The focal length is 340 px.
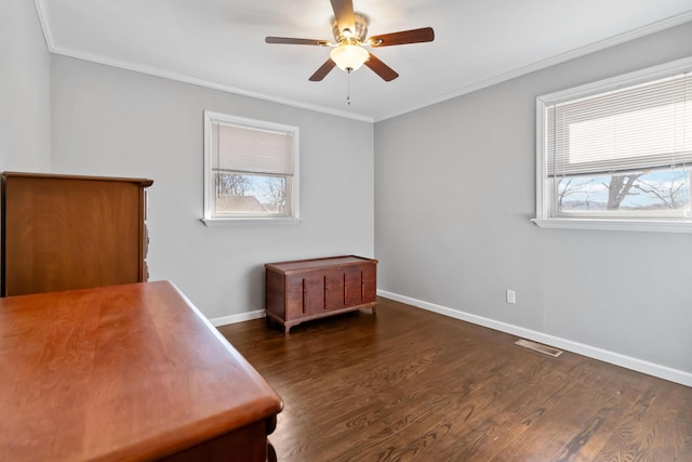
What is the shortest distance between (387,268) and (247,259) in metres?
1.87

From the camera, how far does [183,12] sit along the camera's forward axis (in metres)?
2.27

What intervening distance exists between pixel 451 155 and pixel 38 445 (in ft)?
12.6

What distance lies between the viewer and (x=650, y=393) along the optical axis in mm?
2252

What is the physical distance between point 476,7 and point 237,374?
2.54 m

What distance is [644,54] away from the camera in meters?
2.48

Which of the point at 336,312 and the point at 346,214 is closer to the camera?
the point at 336,312

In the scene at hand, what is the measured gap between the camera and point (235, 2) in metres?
2.17

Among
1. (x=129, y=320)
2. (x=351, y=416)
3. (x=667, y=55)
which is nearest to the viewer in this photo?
(x=129, y=320)

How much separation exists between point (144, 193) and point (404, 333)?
2539 mm

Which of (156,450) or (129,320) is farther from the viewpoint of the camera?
(129,320)

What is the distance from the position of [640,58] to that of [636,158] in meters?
0.71

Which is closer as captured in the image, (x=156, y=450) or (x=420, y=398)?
(x=156, y=450)

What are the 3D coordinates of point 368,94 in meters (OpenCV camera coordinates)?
(0.24, -1.50, 3.77)

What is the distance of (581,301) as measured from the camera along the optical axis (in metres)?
2.86

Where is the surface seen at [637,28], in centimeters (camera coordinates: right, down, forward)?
(206, -143, 243)

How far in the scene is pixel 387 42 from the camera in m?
2.18

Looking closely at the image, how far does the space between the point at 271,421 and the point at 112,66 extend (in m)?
3.47

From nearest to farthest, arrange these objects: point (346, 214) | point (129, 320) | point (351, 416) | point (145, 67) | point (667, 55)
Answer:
1. point (129, 320)
2. point (351, 416)
3. point (667, 55)
4. point (145, 67)
5. point (346, 214)

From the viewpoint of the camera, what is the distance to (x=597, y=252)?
108 inches

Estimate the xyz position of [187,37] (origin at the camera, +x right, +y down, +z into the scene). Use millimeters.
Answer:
(-1189, -1453, 2574)

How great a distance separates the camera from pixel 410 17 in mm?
2338

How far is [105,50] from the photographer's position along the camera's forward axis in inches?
109
